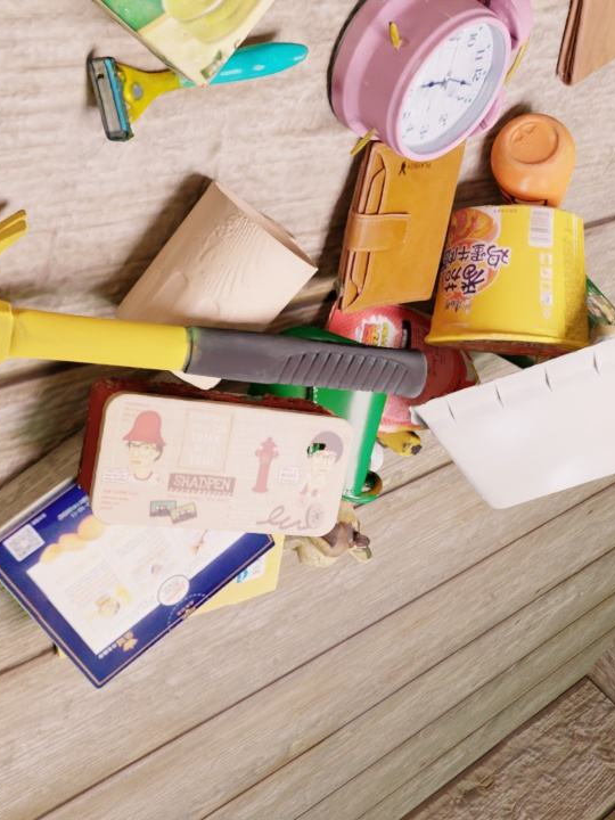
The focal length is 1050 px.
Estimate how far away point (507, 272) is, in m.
0.81
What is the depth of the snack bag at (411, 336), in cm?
91.2
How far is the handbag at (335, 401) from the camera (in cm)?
80.3
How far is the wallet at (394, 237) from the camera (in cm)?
77.8
